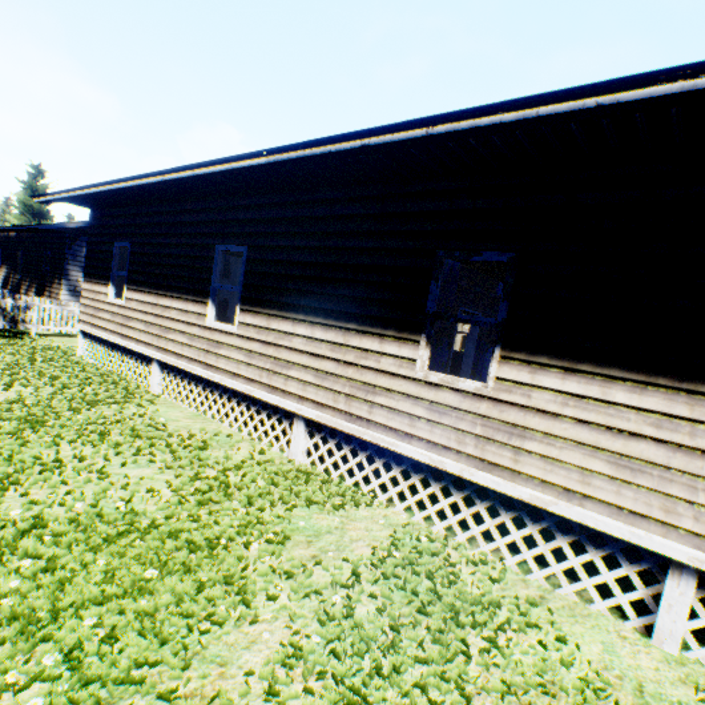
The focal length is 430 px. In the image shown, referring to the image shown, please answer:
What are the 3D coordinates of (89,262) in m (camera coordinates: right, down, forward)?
(-7.76, -2.64, 12.90)

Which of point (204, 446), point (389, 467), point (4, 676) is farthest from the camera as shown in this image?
point (389, 467)

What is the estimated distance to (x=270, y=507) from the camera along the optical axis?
5149mm

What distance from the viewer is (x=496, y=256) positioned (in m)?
4.81

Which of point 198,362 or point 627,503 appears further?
point 198,362

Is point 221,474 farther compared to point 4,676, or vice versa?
point 221,474

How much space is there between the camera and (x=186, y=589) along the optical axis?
3.48 m

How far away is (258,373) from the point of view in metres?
7.51

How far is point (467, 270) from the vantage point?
9.97m

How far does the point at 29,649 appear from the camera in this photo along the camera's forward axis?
2.75 metres

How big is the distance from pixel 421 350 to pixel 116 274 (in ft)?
32.2

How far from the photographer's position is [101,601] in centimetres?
321

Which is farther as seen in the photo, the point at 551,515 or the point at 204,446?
the point at 204,446

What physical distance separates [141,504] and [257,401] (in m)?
3.03

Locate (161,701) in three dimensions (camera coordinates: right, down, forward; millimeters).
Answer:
(-1153, 2117, 2542)

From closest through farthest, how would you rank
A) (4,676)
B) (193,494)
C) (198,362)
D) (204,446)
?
(4,676), (193,494), (204,446), (198,362)

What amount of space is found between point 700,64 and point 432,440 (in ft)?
13.3

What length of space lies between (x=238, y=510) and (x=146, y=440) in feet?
8.91

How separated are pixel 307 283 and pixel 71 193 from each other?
752cm

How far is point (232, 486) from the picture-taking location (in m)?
5.65

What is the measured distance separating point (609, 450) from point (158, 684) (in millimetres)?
4082

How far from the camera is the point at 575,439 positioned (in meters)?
4.19

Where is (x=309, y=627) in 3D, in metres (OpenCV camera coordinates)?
(-0.34, 2.18, 3.32)
